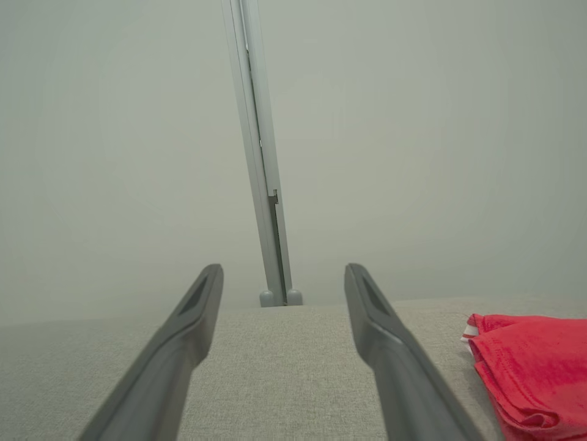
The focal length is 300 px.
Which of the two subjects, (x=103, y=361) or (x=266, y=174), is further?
(x=266, y=174)

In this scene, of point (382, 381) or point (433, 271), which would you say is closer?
point (382, 381)

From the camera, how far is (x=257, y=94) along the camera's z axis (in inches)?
26.67

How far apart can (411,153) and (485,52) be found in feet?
0.745

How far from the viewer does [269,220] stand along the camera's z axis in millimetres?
738

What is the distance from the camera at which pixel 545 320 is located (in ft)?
0.882

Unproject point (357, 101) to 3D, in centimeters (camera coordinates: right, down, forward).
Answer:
(13.2, -24.9, 66.2)

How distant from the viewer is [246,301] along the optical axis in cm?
78.0

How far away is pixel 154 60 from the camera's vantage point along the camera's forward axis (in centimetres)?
67.5

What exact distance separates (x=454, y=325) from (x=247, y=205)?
19.91 inches

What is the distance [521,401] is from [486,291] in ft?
1.904

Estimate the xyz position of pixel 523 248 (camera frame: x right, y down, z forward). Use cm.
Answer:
(51.7, 6.4, 69.3)

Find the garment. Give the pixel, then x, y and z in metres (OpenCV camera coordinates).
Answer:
(572, 374), at (0.208, 0.114, 0.218)

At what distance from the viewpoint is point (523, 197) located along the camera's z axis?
67.0 cm

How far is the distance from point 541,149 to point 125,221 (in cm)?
96.7

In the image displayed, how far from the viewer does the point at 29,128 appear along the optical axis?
2.391 feet

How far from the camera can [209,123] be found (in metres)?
0.696

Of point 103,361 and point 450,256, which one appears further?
point 450,256
